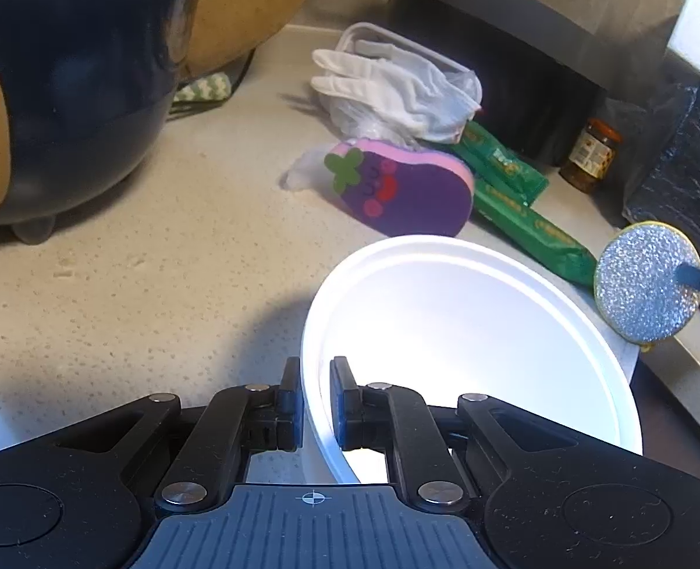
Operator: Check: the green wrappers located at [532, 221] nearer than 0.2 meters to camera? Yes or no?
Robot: No
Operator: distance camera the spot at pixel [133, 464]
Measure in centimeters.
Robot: Somewhere near 6.5 centimeters.
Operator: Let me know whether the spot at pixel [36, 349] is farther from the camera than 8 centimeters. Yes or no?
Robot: Yes
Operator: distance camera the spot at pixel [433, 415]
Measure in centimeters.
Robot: It's roughly 9.5 centimeters from the lens.
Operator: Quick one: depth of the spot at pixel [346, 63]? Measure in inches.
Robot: Approximately 16.0 inches.
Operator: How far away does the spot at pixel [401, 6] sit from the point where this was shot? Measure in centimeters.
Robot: Estimated at 48.1 centimeters.
